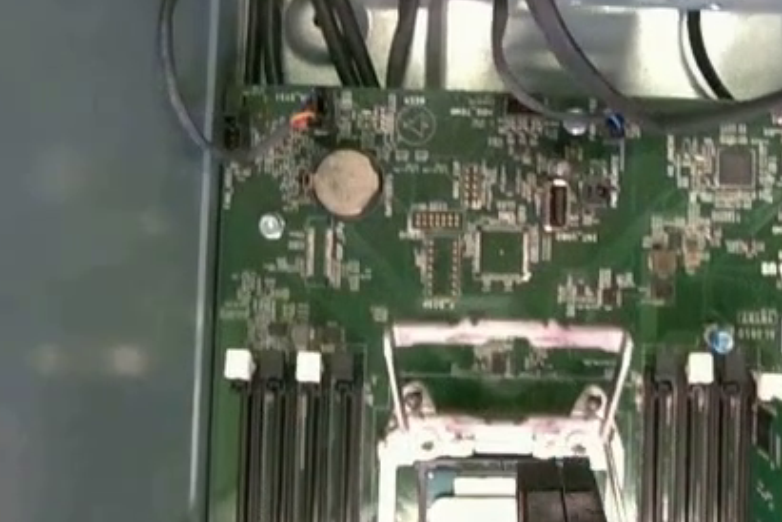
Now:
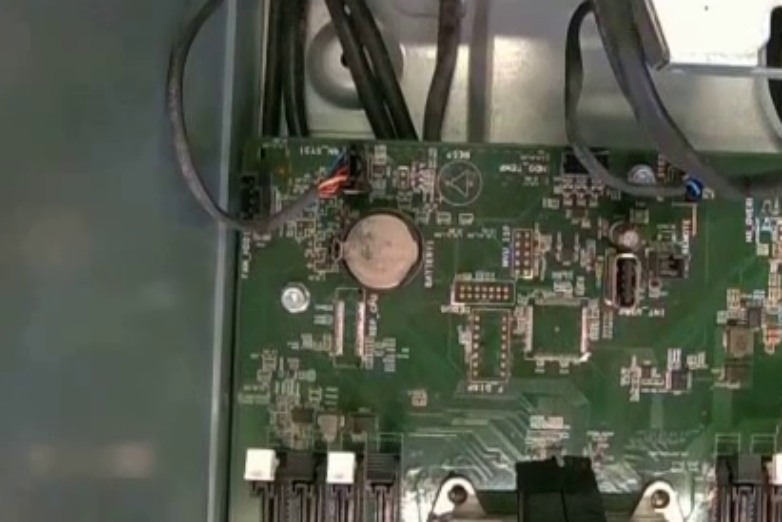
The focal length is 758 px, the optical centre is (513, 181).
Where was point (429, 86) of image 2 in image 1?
[391, 43]
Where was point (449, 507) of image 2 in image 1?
[407, 409]
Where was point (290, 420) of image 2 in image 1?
[266, 333]
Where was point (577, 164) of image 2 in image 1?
[517, 106]
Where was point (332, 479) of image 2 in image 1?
[301, 377]
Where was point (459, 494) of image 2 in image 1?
[415, 399]
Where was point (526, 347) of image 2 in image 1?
[474, 268]
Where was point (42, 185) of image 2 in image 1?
[55, 88]
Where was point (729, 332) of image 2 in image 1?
[654, 255]
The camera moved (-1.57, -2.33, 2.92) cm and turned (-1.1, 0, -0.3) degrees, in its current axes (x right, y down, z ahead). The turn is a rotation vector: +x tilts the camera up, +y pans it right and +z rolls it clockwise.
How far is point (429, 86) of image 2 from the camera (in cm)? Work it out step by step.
Same point in image 1: (391, 43)
Lens distortion: small
Without the rotation = (391, 43) rotated by (1.1, 0, 0.3) degrees = (391, 27)
Disparity in y = 27 - 86 = -59 px
Pixels from centre = 27 - 181 = -154 px
Depth = (focal length × move down - pixels from centre × move ahead) / disparity = (758 × (-2.33) - (-154) × 2.92) / (-59) = (-1766.14 - (-449.68)) / (-59) = -1316.46 / (-59) = 22.3 cm
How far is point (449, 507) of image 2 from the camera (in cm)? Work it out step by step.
Same point in image 1: (407, 409)
Lens distortion: small
Without the rotation = (407, 409) rotated by (1.1, 0, 0.3) degrees = (406, 393)
Disparity in y = 393 - 507 = -114 px
Pixels from centre = 393 - 181 = 212 px
Depth = (focal length × move down - pixels from centre × move ahead) / disparity = (758 × (-2.33) - 212 × 2.92) / (-114) = (-1766.14 - 619.04) / (-114) = -2385.18 / (-114) = 20.9 cm
